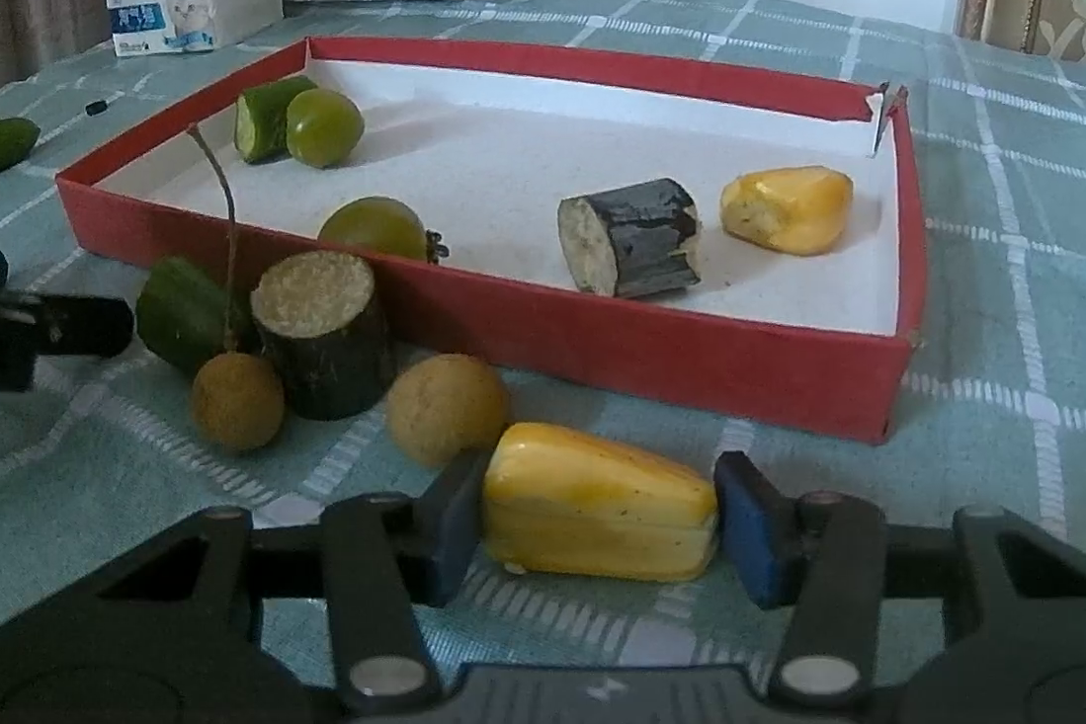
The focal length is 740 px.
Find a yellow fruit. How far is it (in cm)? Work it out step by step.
Pixel: (787, 209)
Edges: (720, 210), (849, 210)
Span in pixels = 849 - 720 = 129 px
True span ≈ 4.6 cm
Distance from the camera = focal length * true span / span in pixels = 740 * 4.6 / 129 = 26.4 cm
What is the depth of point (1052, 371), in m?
0.206
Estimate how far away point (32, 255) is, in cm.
25.4
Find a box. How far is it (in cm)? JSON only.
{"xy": [479, 133], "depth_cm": 33.6}
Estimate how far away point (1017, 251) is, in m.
0.267
